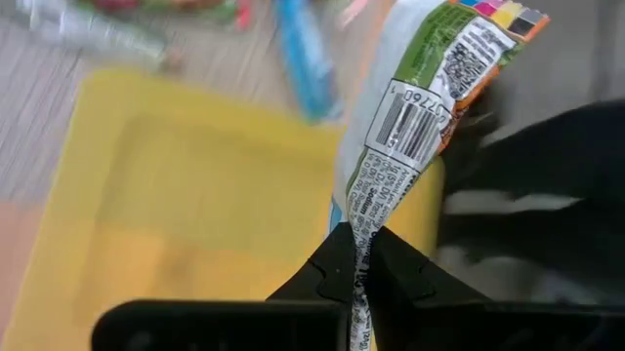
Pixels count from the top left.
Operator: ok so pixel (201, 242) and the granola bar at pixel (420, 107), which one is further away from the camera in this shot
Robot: Pixel (201, 242).
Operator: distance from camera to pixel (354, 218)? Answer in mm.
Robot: Approximately 91 mm.
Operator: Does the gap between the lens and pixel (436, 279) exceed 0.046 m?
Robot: Yep.
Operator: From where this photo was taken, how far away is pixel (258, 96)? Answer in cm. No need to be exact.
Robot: Approximately 28 cm.
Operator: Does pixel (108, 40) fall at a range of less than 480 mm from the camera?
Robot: Yep.
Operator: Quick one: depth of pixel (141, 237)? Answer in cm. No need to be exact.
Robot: Approximately 24 cm.
